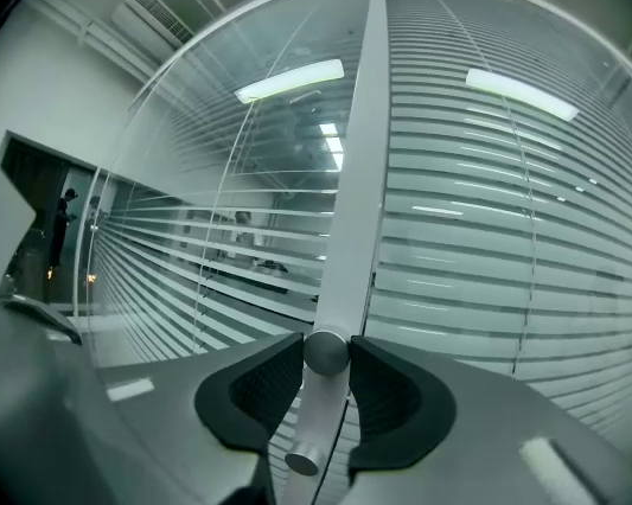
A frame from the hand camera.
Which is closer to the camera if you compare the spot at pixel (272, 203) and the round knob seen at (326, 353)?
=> the round knob seen at (326, 353)
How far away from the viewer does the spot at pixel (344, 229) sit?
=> roughly 127 millimeters
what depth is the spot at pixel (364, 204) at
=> roughly 126 millimeters
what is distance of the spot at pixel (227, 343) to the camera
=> roughly 201 millimeters
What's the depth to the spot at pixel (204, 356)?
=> roughly 71 millimeters
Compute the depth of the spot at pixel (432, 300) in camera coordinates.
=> roughly 126 millimeters
